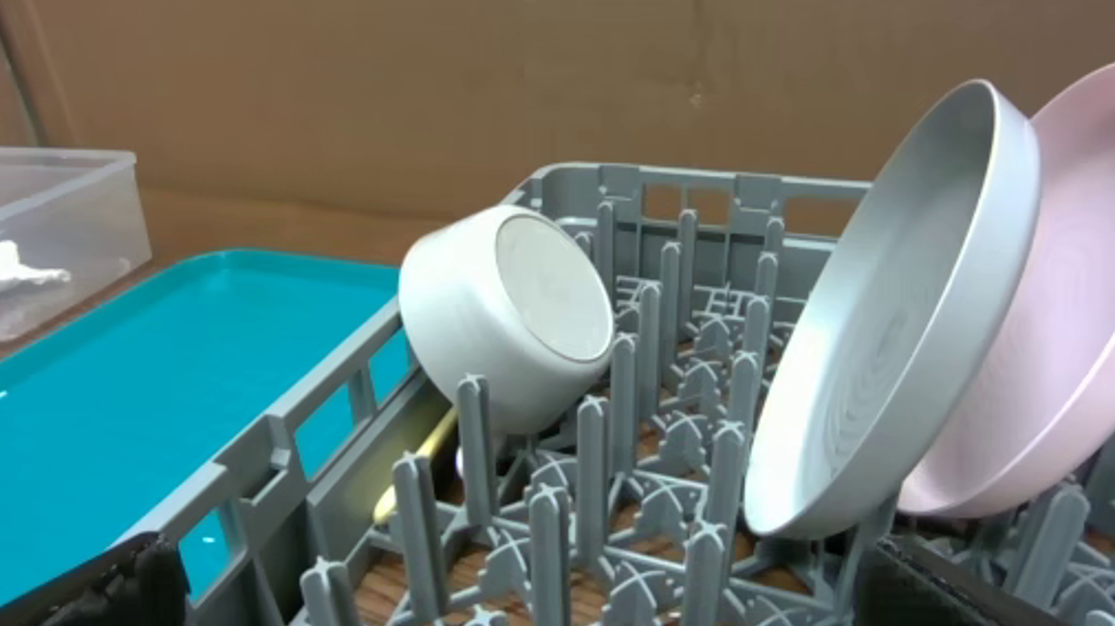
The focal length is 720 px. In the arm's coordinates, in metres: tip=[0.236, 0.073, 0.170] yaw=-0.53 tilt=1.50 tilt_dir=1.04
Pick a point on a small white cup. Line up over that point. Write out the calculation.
Small white cup: pixel (503, 298)
Where the gripper would land: below the picture
Error right in the picture ~ -0.010 m
Error up in the picture ~ 0.212 m
Picture right, in the arm's axes = (cos(yaw), sin(yaw)) = (cos(-0.53), sin(-0.53)) = (0.863, -0.506)
Picture up, in the arm's axes = (-sin(yaw), cos(yaw)) = (0.506, 0.863)
Move = error right * picture right + error up * picture up = -0.010 * (0.863, -0.506) + 0.212 * (0.506, 0.863) = (0.099, 0.188) m
New position = tip + move = (0.236, 0.073) + (0.099, 0.188) = (0.335, 0.261) m
Distance to move = sqrt(0.099**2 + 0.188**2) = 0.212 m
Lined up already (within 0.02 m)? 0.212 >= 0.02, so no
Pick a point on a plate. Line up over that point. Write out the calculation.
Plate: pixel (913, 289)
Where the gripper would land: below the picture
Error right in the picture ~ 0.154 m
Error up in the picture ~ 0.186 m
Picture right, in the arm's axes = (cos(yaw), sin(yaw)) = (cos(-0.53), sin(-0.53)) = (0.863, -0.506)
Picture up, in the arm's axes = (-sin(yaw), cos(yaw)) = (0.506, 0.863)
Move = error right * picture right + error up * picture up = 0.154 * (0.863, -0.506) + 0.186 * (0.506, 0.863) = (0.227, 0.083) m
New position = tip + move = (0.236, 0.073) + (0.227, 0.083) = (0.463, 0.156) m
Distance to move = sqrt(0.227**2 + 0.083**2) = 0.242 m
Lined up already (within 0.02 m)? 0.242 >= 0.02, so no
